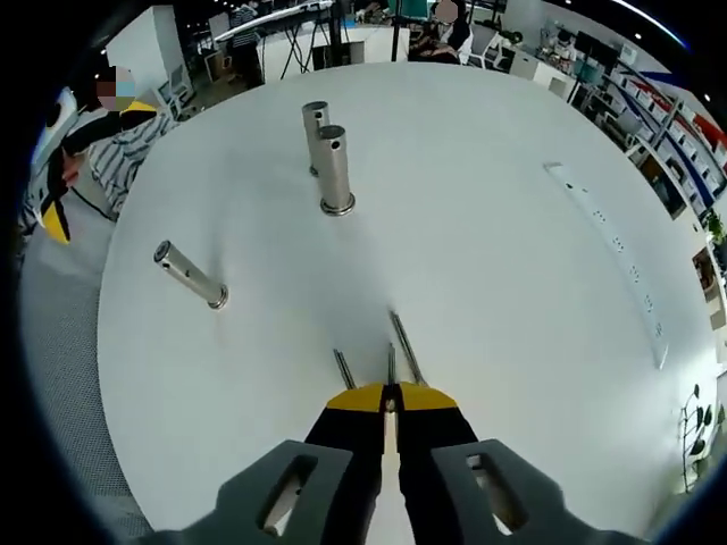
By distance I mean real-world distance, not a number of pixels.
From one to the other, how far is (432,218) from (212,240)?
181 millimetres

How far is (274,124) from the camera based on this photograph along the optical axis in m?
0.25

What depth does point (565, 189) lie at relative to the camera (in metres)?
0.21

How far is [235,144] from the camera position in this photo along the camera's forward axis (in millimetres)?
229

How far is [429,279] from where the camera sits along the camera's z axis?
15.5 centimetres

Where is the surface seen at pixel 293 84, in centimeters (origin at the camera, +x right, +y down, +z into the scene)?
(-16.0, -36.6, 32.2)

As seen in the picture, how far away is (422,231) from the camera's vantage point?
172mm

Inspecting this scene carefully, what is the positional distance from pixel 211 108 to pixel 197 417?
0.54m

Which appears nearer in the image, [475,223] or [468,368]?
[468,368]

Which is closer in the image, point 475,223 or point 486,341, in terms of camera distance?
point 486,341

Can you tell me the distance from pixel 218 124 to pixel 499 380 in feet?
1.57

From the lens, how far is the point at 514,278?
158 millimetres

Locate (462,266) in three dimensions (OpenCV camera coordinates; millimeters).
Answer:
(59, -8, 160)

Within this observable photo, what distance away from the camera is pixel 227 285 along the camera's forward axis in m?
0.15

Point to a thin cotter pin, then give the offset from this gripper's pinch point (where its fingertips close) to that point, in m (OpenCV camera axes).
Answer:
(391, 361), offset (0.003, -0.014, 0.007)

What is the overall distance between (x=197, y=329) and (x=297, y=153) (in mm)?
188

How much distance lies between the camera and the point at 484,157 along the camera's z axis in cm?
22.1

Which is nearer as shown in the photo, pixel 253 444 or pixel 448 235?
pixel 253 444
